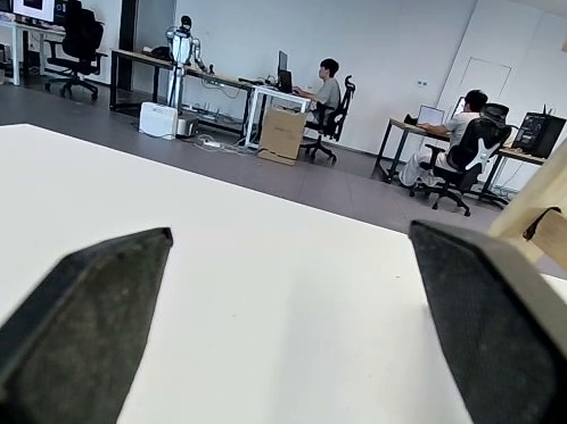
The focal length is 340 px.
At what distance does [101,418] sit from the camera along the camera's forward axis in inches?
2.42

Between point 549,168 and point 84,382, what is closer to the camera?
point 84,382

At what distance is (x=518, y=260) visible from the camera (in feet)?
0.22

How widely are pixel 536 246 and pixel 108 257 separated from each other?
1.016 ft

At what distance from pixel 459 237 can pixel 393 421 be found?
0.620 feet

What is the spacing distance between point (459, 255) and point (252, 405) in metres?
0.17

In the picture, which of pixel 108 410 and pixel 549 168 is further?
pixel 549 168

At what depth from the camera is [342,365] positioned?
24.8 centimetres

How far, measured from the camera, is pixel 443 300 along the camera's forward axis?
0.254ft

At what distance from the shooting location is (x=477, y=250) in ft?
0.23

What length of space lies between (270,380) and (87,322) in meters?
0.18

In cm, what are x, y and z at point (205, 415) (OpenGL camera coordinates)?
(-4.2, -11.0, -18.2)

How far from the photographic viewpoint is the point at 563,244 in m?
0.24

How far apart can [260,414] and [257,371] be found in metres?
0.03

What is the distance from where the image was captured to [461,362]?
0.07 meters

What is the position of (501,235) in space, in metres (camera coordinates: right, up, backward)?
(0.173, -0.019, -0.280)

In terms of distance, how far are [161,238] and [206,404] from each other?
14.3cm

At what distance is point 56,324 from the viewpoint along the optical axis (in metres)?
0.05

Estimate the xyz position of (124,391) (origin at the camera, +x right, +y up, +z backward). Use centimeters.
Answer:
(-3.3, -3.8, -7.0)

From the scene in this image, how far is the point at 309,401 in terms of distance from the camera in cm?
21.0
